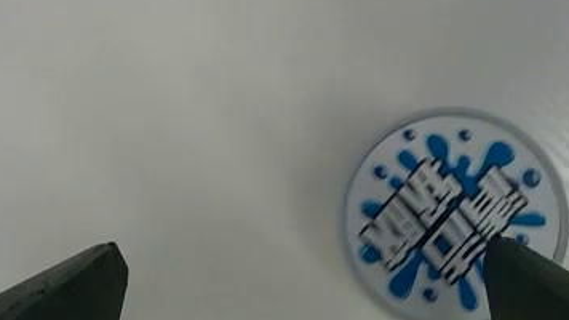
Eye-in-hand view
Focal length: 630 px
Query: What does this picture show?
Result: A round white item with blue splashes and white, dark-edged lettering lies on a plain pale surface, with two dark gripper fingers at the lower corners.
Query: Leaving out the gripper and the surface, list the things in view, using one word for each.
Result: Disc
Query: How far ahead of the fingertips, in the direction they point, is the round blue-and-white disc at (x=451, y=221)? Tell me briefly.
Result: About 2.4 centimetres along the axis.
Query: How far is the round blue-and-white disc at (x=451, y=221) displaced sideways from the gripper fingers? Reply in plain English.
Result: For the round blue-and-white disc at (x=451, y=221): 4.1 centimetres to the right.
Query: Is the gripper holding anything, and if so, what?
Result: No, the gripper isn't holding anything.
